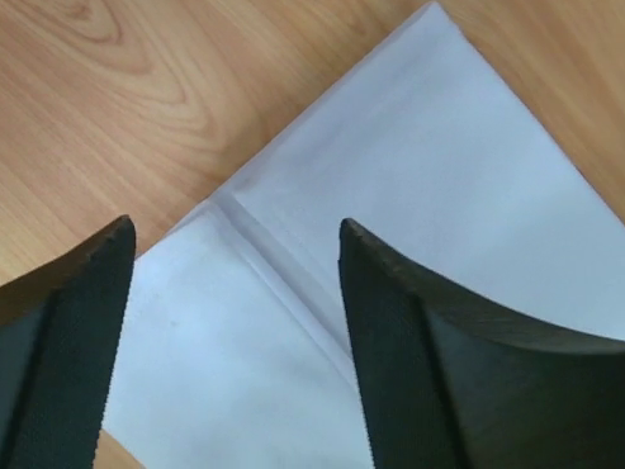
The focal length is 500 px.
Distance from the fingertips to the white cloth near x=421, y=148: 0.099m.
